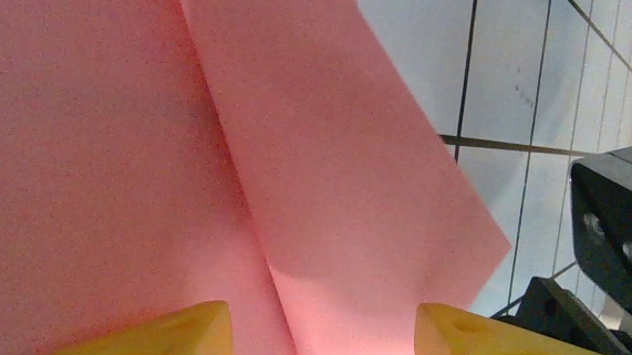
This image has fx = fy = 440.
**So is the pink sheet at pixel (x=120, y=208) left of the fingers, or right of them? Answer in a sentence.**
The pink sheet at pixel (x=120, y=208) lies to the gripper's left.

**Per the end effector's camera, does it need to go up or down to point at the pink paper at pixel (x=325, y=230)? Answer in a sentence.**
For the jaws to point directly at the pink paper at pixel (x=325, y=230), the camera frame direction is up.

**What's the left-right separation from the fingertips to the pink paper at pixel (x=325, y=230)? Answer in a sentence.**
Lining my fingers up with the pink paper at pixel (x=325, y=230) takes a sideways move of 0.1 centimeters right.

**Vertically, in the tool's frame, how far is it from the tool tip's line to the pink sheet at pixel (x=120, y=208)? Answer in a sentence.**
The gripper's vertical error to the pink sheet at pixel (x=120, y=208), expressed in its own frame, is 2.6 centimeters up.

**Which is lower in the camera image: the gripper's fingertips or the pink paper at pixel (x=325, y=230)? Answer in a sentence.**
The gripper's fingertips are lower in the camera image.

